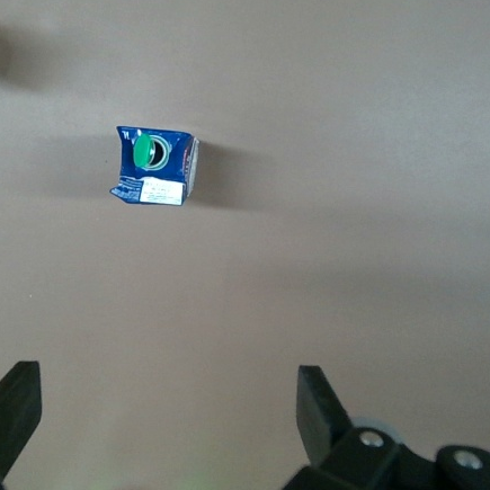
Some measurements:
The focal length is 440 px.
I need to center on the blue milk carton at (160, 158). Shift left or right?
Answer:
Left
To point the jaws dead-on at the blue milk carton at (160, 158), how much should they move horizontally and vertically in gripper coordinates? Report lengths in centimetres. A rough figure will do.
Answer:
2 cm to the left, 10 cm up
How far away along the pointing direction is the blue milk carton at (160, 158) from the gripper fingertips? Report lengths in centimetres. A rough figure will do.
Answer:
26 cm
